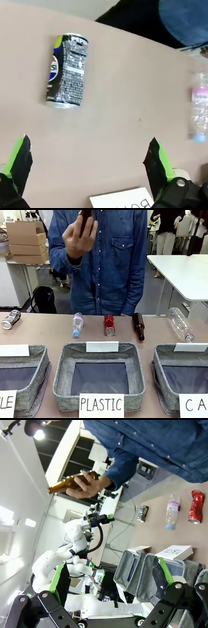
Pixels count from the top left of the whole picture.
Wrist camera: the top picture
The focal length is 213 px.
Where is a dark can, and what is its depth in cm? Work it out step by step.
Location: (68, 70)
Edges: (62, 107), (71, 33)
Size in the image = √((71 − 62)² + (107 − 33)²) = 75 px
Physical size ≈ 11.2 cm
Depth = focal length × physical size ÷ size in the image = 213 × 11.2 ÷ 75 = 31.8 cm
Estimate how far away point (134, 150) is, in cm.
41.1
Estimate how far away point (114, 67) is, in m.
0.398
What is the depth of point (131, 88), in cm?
41.1
